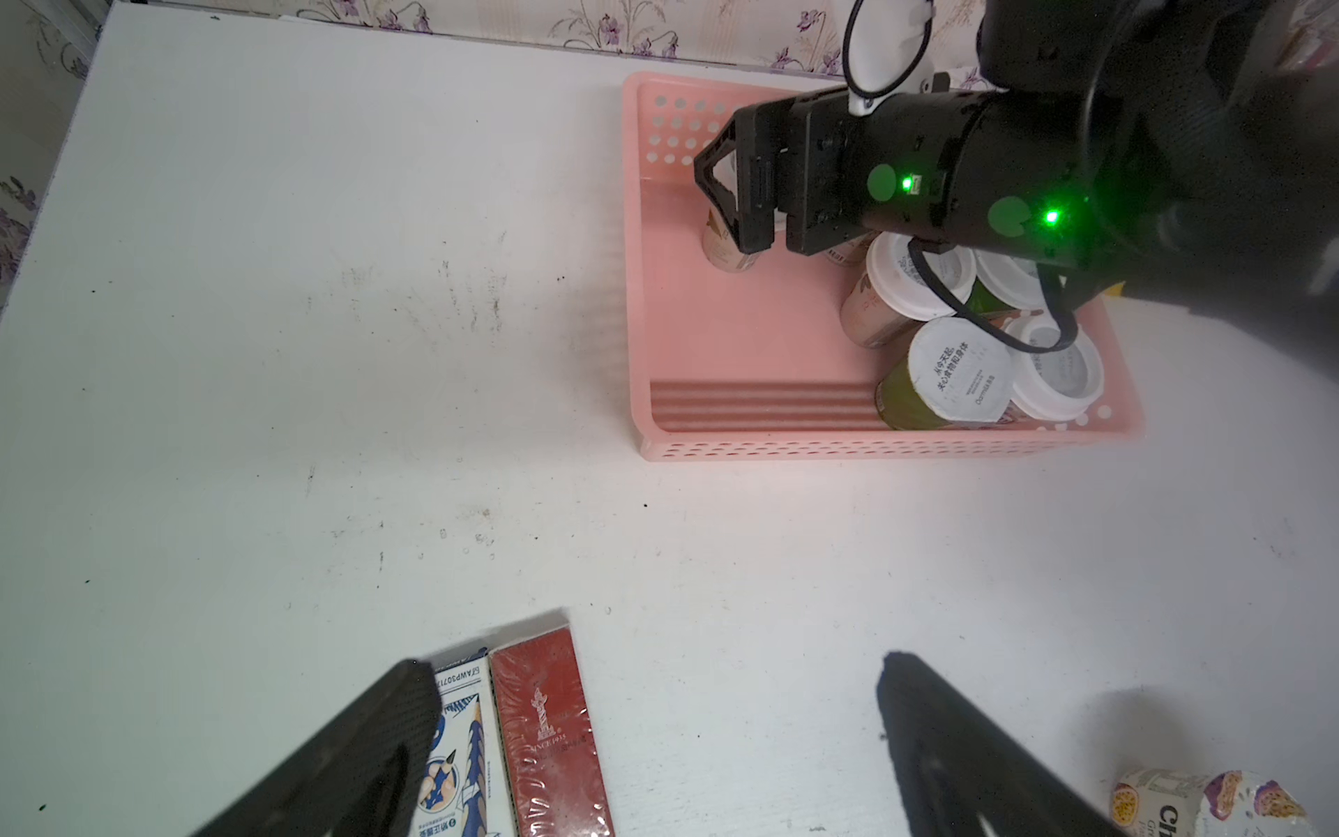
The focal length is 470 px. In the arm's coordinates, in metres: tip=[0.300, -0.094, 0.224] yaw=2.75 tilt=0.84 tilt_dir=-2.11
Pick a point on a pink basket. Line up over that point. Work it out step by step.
Pink basket: pixel (750, 376)
Spot straight below the gripper: (605, 624)
Error right in the picture ≈ 0.104 m
Error up in the picture ≈ 0.164 m
Picture right, in the arm's axes = (cos(yaw), sin(yaw)) = (cos(2.75), sin(2.75)) = (-0.924, 0.382)
Picture up, in the arm's axes = (-sin(yaw), cos(yaw)) = (-0.382, -0.924)
Move = error right * picture right + error up * picture up = 0.104 * (-0.924, 0.382) + 0.164 * (-0.382, -0.924) = (-0.159, -0.112) m
Goal = tip + move = (0.300, -0.094) + (-0.159, -0.112) = (0.141, -0.206) m
Length of the move = sqrt((-0.159)^2 + (-0.112)^2) = 0.194 m
Already lined up (within 0.02 m)? 0.194 >= 0.02, so no
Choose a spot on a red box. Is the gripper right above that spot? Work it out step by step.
Red box: pixel (560, 797)
Spot straight below the gripper: (605, 624)
Error right in the picture ≈ -0.022 m
Error up in the picture ≈ -0.078 m
Picture right, in the arm's axes = (cos(yaw), sin(yaw)) = (cos(2.75), sin(2.75)) = (-0.924, 0.382)
Picture up, in the arm's axes = (-sin(yaw), cos(yaw)) = (-0.382, -0.924)
Move = error right * picture right + error up * picture up = -0.022 * (-0.924, 0.382) + (-0.078) * (-0.382, -0.924) = (0.050, 0.064) m
Goal = tip + move = (0.300, -0.094) + (0.050, 0.064) = (0.350, -0.030) m
Length of the move = sqrt(0.050^2 + 0.064^2) = 0.081 m
Lined up (within 0.02 m)? 0.081 >= 0.02, so no
